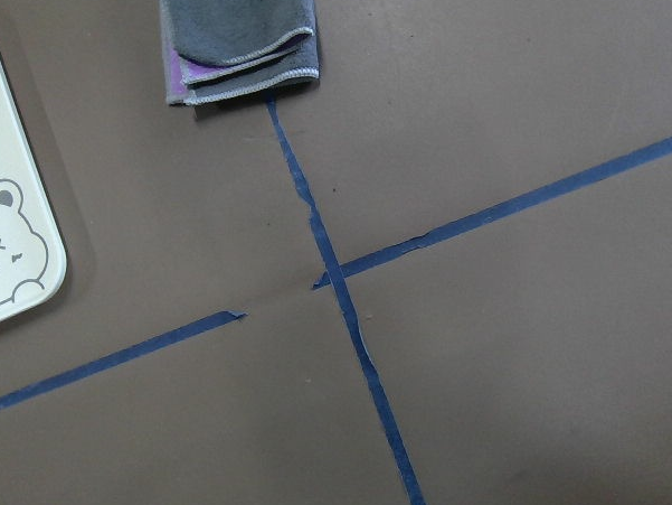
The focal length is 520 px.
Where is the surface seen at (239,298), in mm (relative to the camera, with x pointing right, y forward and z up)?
(-72, 386, -34)

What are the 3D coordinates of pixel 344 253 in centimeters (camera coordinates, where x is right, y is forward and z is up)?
(0.6, 37.4, -0.1)

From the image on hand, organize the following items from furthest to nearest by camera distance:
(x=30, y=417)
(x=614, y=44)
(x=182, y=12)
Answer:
(x=30, y=417) → (x=182, y=12) → (x=614, y=44)

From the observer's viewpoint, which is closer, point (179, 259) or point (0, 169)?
point (179, 259)

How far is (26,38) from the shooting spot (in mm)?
425

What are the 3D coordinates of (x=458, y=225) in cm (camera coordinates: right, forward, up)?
(8.6, 36.1, 1.9)

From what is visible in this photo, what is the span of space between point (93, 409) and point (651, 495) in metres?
0.402

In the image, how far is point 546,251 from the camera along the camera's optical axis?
0.351 meters

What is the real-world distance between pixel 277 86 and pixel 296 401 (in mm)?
230

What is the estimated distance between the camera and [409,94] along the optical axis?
37.0 centimetres

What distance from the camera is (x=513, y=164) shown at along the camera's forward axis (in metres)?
0.356

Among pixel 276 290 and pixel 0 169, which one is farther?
pixel 0 169

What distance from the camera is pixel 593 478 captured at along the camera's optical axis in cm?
34.2

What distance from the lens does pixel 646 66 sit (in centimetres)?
34.4

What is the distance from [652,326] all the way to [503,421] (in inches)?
4.53

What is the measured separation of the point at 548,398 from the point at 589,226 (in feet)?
0.387

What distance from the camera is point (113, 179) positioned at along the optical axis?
0.407 meters

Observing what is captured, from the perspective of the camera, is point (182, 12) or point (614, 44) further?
point (182, 12)

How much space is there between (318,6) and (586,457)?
36.7 centimetres

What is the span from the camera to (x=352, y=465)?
368 millimetres

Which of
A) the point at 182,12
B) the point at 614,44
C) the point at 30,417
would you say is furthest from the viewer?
the point at 30,417

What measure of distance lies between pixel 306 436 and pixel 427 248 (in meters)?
0.161

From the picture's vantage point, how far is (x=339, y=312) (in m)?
0.373
